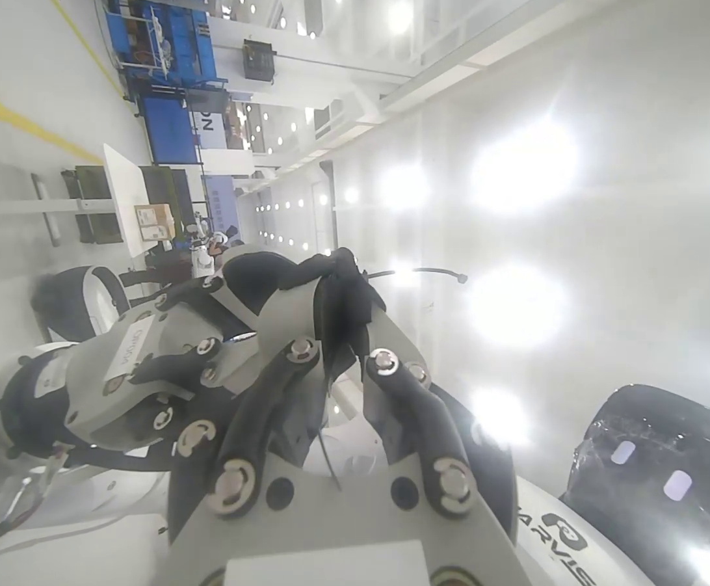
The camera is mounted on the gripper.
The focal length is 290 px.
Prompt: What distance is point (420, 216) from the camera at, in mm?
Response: It's 5184 mm away.

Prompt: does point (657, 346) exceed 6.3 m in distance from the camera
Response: No.

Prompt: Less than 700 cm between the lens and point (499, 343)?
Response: Yes.

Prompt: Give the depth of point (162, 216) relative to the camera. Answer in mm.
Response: It's 1896 mm away.

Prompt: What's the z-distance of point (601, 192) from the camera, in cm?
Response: That's 332.1 cm.

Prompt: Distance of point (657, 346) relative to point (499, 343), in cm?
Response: roughly 168.4 cm

